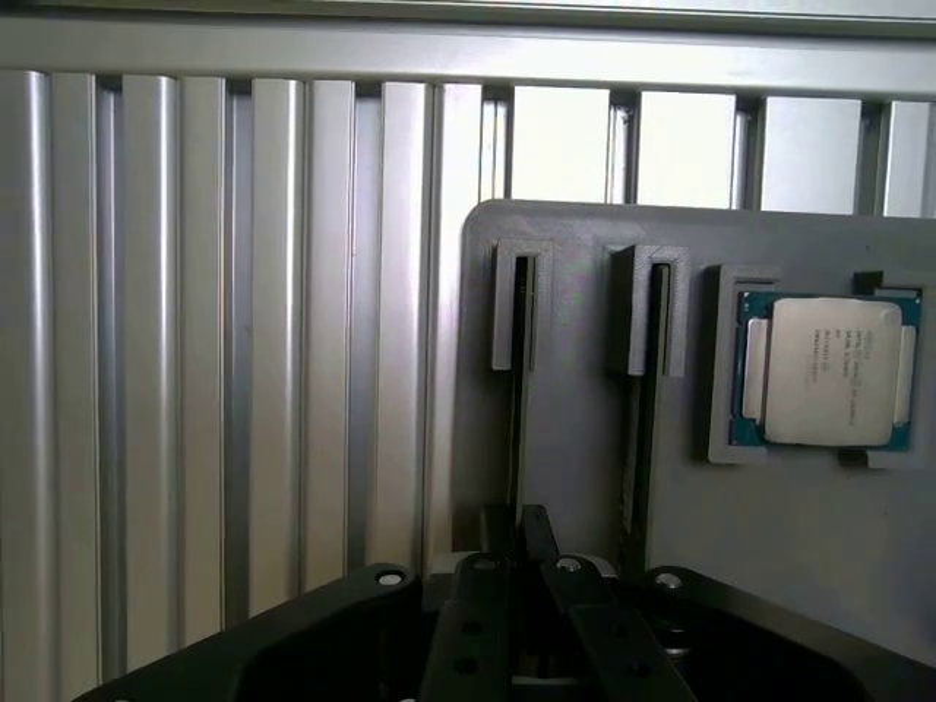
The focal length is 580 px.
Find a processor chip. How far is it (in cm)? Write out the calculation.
Location: (827, 370)
Edge pixels: (740, 367), (911, 375)
Apparent size = sqrt((911 - 740)^2 + (375 - 367)^2) = 171 px
True size ≈ 5.0 cm
Distance from the camera = focal length * true size / apparent size = 580 * 5.0 / 171 = 17.0 cm
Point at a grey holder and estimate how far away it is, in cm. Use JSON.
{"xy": [585, 242], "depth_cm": 17.3}
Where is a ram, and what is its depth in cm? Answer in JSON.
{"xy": [519, 424], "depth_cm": 16.1}
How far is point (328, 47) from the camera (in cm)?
17.7
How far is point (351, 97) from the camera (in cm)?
17.9
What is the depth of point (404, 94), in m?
0.178
